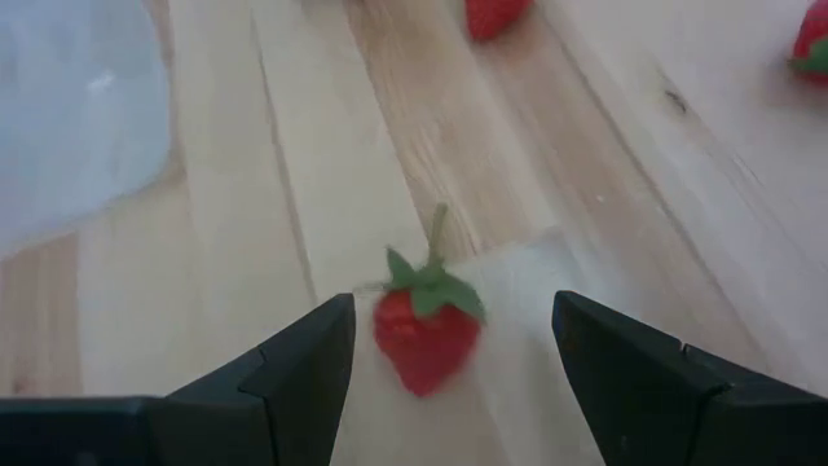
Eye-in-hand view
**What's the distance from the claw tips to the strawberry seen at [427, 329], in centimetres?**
1.0 cm

